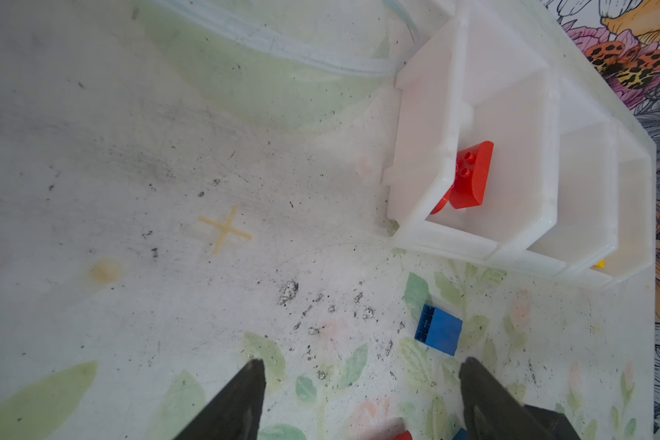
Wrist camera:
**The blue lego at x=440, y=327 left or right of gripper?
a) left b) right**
b)

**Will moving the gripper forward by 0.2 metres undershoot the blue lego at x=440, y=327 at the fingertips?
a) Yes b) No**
b)

